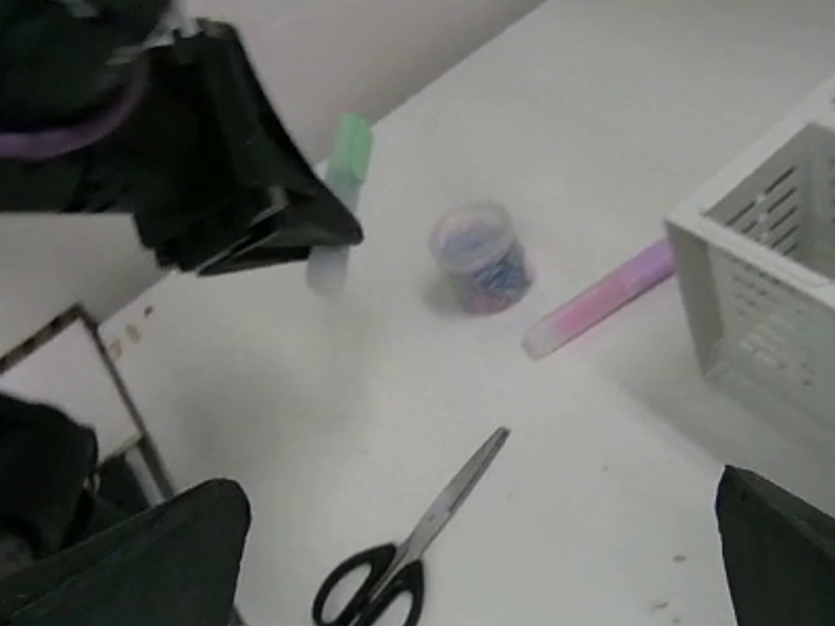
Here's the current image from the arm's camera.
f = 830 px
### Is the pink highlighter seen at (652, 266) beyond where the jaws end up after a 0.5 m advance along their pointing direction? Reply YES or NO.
NO

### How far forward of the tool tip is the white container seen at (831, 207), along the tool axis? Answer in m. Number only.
0.257

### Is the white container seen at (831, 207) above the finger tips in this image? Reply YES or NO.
YES

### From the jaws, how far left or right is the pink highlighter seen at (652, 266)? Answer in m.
right 0.098

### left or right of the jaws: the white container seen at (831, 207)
right

